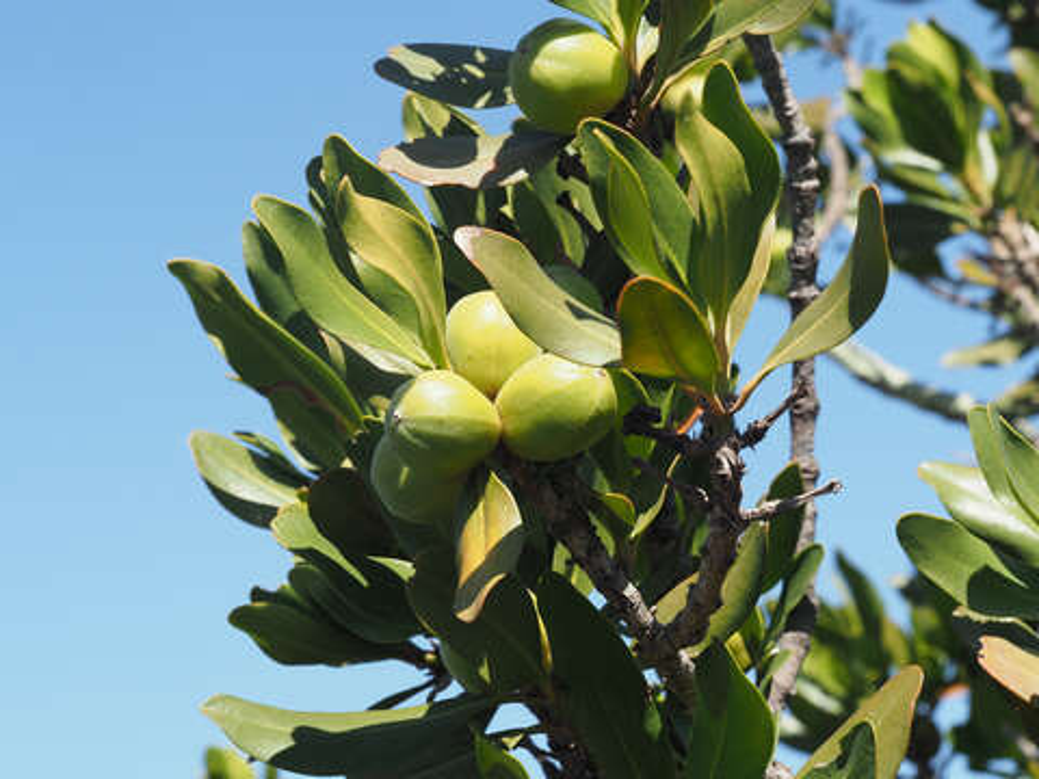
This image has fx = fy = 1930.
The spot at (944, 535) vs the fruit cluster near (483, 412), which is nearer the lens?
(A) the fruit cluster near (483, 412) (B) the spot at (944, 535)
(A) the fruit cluster near (483, 412)
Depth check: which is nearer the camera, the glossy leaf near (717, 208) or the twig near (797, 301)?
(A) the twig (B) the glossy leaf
(B) the glossy leaf
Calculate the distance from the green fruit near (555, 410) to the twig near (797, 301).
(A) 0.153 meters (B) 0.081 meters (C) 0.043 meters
(A) 0.153 meters
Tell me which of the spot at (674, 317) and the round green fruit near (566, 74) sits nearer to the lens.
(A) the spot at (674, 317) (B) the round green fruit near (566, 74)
(A) the spot at (674, 317)
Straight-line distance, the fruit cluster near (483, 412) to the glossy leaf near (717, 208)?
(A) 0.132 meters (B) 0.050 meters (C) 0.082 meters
(C) 0.082 meters
